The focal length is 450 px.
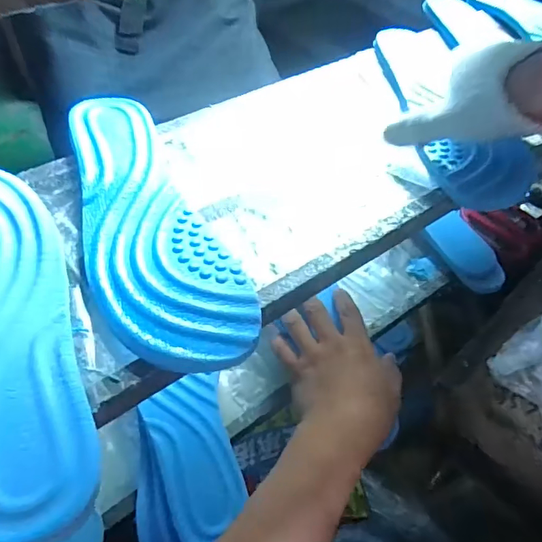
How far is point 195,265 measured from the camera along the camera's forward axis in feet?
0.92

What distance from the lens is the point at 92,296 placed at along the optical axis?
268mm

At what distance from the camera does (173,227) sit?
30.3 cm

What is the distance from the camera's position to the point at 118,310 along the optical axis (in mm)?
258

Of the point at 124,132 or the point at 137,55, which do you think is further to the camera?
the point at 137,55

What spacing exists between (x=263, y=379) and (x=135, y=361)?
22.3cm

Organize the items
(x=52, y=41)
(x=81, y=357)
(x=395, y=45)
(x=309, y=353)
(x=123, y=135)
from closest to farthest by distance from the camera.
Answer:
1. (x=81, y=357)
2. (x=123, y=135)
3. (x=309, y=353)
4. (x=395, y=45)
5. (x=52, y=41)

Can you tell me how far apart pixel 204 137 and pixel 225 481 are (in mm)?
284

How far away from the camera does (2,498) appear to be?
194 mm

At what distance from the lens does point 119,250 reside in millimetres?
287

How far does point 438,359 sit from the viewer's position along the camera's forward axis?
69.7cm

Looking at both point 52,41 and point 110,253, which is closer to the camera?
point 110,253

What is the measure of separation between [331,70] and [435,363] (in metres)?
0.46

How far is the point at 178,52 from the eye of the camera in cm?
66.1

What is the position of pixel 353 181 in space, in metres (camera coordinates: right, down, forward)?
(0.066, -0.072, 0.367)

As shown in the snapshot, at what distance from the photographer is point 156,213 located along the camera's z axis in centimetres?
30.9

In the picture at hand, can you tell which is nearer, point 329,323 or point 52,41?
point 329,323

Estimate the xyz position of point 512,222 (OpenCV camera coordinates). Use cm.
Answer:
(32.4, -6.5, 60.9)

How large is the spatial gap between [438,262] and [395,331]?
174 millimetres

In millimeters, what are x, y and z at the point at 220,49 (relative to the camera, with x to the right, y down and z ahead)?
(-75, -327, 672)

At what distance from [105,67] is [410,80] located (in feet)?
1.39

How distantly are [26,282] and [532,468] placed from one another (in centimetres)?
44.7

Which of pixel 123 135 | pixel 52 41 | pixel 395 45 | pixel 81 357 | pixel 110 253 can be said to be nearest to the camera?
pixel 81 357
